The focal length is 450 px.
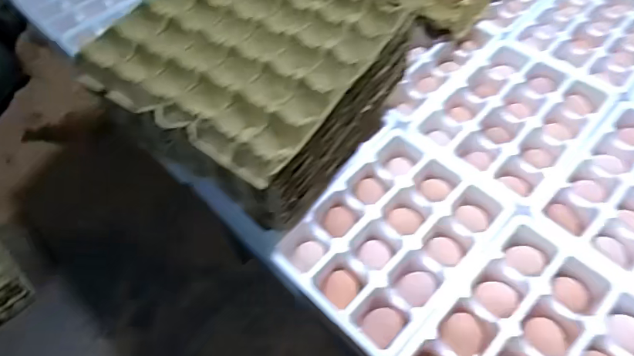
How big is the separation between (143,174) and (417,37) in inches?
46.66

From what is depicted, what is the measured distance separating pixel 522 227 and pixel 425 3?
387 millimetres

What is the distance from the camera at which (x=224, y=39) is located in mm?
524

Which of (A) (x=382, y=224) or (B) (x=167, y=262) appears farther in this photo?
(B) (x=167, y=262)

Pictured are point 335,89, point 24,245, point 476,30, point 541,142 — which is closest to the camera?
point 335,89

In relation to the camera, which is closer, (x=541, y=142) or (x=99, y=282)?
(x=541, y=142)

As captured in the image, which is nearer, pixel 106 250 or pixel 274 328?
pixel 274 328

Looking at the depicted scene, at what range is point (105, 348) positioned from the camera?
1.322 m

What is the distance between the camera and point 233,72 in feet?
1.654

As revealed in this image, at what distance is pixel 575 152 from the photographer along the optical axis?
22.25 inches

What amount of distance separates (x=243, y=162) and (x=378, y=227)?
18.8 cm

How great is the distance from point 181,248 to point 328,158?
1032 millimetres

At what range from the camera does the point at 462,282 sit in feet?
1.593

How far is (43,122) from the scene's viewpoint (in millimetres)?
1665

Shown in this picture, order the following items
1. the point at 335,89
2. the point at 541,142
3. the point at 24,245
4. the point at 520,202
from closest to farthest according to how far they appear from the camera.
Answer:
the point at 335,89 → the point at 520,202 → the point at 541,142 → the point at 24,245

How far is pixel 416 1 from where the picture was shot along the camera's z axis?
2.282ft

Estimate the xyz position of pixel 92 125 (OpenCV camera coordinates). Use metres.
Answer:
(-0.802, -0.188, 1.632)

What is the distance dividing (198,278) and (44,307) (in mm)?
554

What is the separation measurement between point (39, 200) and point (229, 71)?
4.414 ft

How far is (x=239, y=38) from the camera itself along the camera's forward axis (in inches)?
20.47

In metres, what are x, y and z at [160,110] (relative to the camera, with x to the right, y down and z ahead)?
(-0.171, -0.074, 0.495)

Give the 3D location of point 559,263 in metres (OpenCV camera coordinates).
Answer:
(0.266, 0.094, 0.491)

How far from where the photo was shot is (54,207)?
1564 mm
